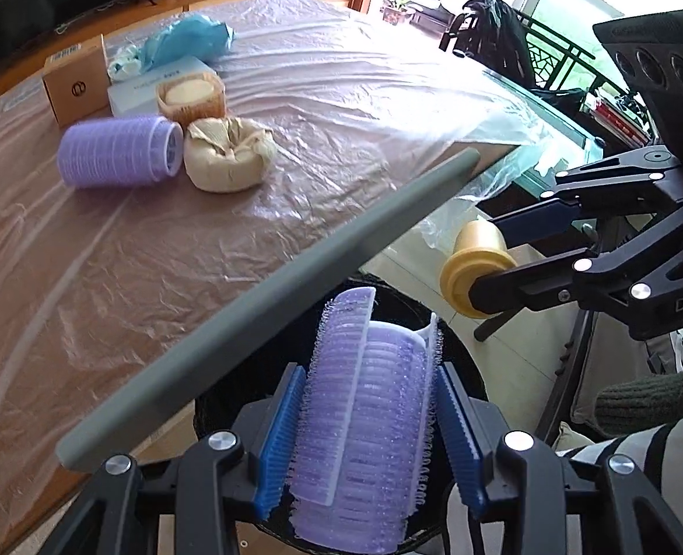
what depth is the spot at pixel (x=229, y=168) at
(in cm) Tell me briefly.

The spot at pixel (x=229, y=168) lies at roughly 17.8 cm from the camera.

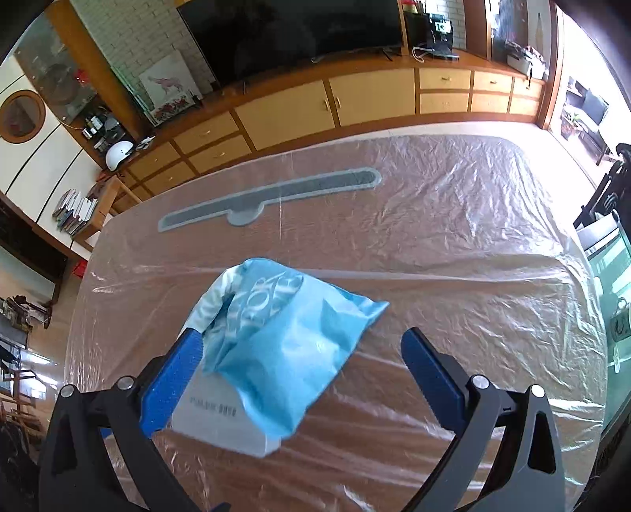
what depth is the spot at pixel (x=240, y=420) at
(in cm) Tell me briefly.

The spot at pixel (x=240, y=420) lies at roughly 12.3 cm from the camera.

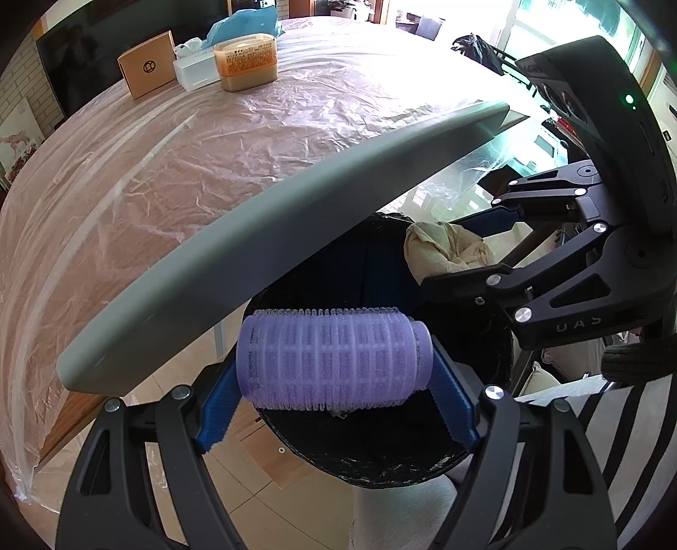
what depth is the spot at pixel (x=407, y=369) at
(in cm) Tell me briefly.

The spot at pixel (x=407, y=369) lies at roughly 8.7 cm from the camera.

